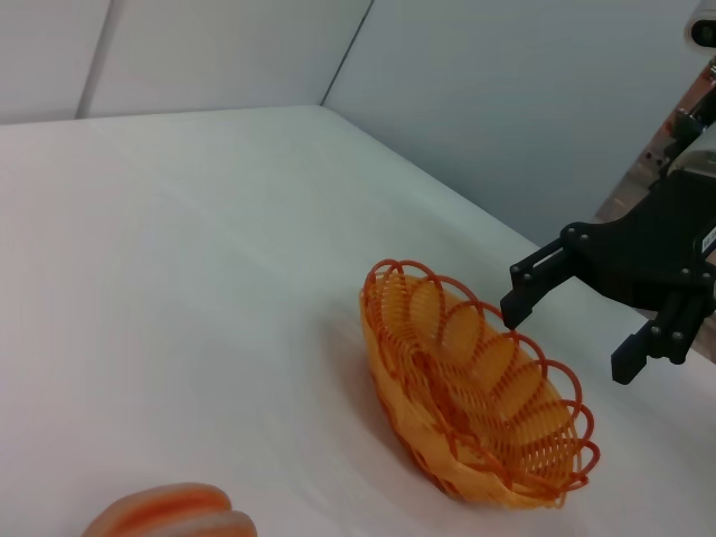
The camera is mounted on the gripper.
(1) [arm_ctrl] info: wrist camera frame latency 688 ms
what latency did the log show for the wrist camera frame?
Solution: 688 ms
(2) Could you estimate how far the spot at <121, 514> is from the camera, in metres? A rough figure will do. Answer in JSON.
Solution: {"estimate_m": 0.22}
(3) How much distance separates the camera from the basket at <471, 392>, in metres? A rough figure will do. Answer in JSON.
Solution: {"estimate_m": 0.41}
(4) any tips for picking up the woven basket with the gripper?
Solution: grip it gently by the side wall and don't squeeze hard, since the thin looped rim could bend.
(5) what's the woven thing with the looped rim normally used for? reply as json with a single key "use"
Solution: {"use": "holding or serving food such as bread or fruit"}
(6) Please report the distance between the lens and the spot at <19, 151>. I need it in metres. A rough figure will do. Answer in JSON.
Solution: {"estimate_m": 0.42}
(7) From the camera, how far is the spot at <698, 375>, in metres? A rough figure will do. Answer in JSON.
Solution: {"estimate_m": 0.68}
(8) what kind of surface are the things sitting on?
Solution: they're on a plain, smooth white surface with pale panels around it.
